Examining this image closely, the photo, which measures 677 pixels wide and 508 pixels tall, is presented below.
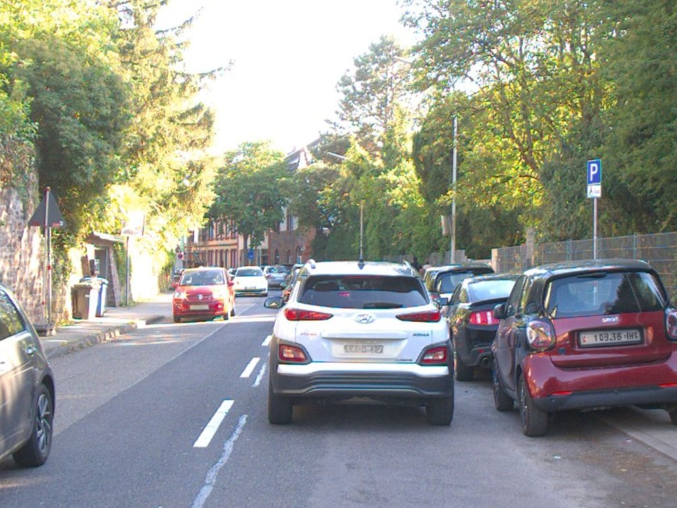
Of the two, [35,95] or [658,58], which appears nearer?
[658,58]

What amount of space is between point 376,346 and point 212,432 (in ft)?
5.54

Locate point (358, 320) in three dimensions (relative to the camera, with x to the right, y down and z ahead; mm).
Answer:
(182, 579, 9972)

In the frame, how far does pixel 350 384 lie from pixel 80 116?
18.0 metres

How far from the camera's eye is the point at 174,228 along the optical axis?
54.6 metres

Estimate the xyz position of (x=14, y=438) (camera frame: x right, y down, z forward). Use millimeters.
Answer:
(-2215, 1205, 7520)

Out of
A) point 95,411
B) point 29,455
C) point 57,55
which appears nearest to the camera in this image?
point 29,455

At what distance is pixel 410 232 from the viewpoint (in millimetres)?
57956

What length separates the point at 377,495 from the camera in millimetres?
7338

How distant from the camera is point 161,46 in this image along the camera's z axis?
54.6m

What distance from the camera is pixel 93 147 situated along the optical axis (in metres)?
25.2

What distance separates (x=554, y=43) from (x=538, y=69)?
4.08 ft

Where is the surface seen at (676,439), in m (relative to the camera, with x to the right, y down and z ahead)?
(2.91, 1.52, 9.47)

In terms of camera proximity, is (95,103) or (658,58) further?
(95,103)

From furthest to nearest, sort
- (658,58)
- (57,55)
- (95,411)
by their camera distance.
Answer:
(57,55) > (658,58) > (95,411)

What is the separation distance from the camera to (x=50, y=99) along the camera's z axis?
79.8 ft

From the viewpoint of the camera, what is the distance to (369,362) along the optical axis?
991cm

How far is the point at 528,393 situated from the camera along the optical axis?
1049 cm

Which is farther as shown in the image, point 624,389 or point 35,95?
point 35,95

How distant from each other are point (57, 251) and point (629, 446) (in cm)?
2016

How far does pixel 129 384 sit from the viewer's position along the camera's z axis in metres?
14.4

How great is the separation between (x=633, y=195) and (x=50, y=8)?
1423 cm

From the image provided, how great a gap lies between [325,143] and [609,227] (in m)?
56.1
